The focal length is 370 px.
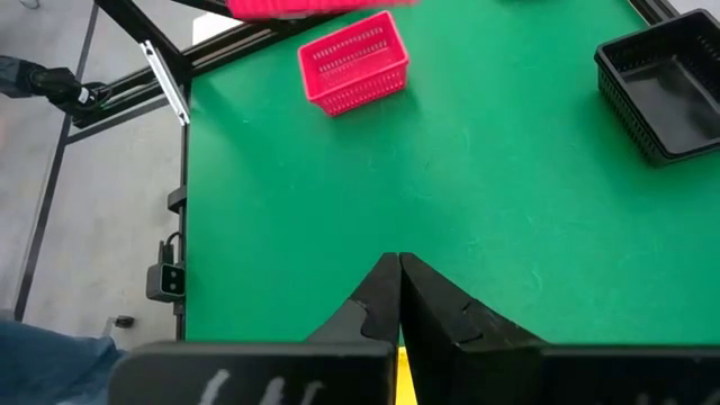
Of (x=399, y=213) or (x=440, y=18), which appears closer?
(x=399, y=213)

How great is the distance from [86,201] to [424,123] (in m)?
2.200

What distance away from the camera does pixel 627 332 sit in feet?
1.129

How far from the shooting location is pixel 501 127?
470 mm

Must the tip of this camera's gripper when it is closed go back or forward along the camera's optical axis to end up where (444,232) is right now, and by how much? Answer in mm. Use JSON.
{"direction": "forward", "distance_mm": 328}

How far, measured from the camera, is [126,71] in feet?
7.895

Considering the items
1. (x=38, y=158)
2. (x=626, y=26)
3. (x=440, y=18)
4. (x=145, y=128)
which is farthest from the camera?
(x=38, y=158)

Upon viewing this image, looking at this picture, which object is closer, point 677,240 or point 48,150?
point 677,240

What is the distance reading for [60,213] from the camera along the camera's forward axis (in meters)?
2.035

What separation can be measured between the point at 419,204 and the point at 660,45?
32.9 cm

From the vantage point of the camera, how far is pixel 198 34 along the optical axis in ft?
2.487

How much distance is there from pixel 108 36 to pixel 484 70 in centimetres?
315.6

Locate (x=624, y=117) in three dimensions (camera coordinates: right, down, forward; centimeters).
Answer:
(29.8, -9.8, 40.6)

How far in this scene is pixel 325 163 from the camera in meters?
0.533

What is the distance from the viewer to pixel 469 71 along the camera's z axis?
20.48 inches

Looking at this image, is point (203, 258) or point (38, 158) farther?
point (38, 158)

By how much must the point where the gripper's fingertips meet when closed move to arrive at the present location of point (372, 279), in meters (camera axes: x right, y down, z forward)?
(-0.008, -0.001, -0.025)

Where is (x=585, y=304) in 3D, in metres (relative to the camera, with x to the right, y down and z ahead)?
(0.227, 0.101, 0.364)

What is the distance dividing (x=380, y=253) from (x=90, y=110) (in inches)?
27.34

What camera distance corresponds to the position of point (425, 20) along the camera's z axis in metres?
0.587

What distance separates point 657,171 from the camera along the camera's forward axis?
0.392 meters

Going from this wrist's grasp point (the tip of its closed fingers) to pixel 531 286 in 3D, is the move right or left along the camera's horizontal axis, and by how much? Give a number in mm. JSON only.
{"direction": "right", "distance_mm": 172}

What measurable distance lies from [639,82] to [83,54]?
11.212ft

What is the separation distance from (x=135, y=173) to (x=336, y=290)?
6.405 ft

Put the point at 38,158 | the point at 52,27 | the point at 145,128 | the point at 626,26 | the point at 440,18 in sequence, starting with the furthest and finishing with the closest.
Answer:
the point at 52,27 > the point at 38,158 > the point at 145,128 > the point at 440,18 > the point at 626,26

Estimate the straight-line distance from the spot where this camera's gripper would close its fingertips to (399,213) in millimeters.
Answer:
359

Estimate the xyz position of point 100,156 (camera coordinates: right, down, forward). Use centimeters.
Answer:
(-152.9, -27.9, 212.4)
